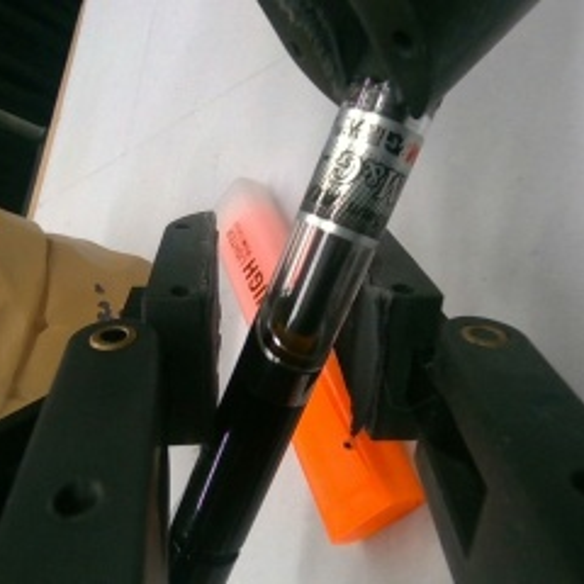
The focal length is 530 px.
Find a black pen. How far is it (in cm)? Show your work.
Pixel: (373, 142)
Opposite edges: (253, 321), (330, 352)
Apparent span = sqrt((330 - 253)^2 + (352 - 321)^2) = 83 px
Actual span ≈ 1.1 cm
Distance = focal length * actual span / apparent span = 530 * 1.1 / 83 = 7.0 cm
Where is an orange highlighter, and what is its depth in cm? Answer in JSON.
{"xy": [358, 470], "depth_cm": 11.7}
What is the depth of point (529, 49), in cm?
12.6
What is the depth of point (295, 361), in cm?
7.1
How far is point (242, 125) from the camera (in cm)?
21.7
